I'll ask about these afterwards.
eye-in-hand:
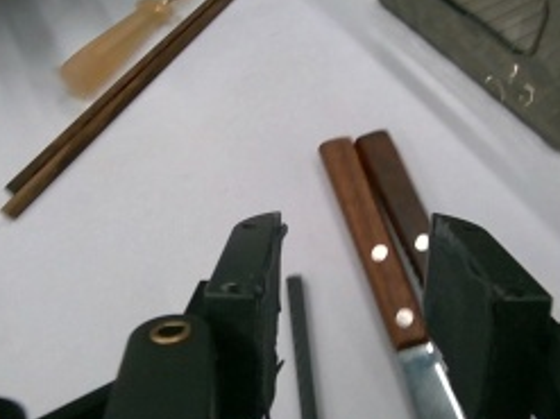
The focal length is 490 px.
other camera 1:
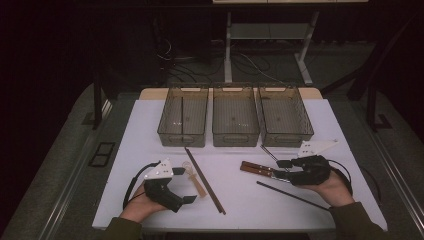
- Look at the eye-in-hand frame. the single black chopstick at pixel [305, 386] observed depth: 17.0 centimetres.
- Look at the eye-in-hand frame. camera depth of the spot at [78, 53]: 27.0 centimetres.
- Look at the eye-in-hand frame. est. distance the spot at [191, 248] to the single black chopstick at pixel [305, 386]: 7.6 centimetres.
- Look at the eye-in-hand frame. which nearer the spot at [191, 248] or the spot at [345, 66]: The spot at [191, 248].
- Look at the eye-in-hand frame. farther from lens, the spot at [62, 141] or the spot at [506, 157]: The spot at [62, 141].
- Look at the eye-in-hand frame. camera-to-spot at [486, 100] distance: 23.3 centimetres.
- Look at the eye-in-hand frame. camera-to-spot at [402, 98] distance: 24.2 centimetres.
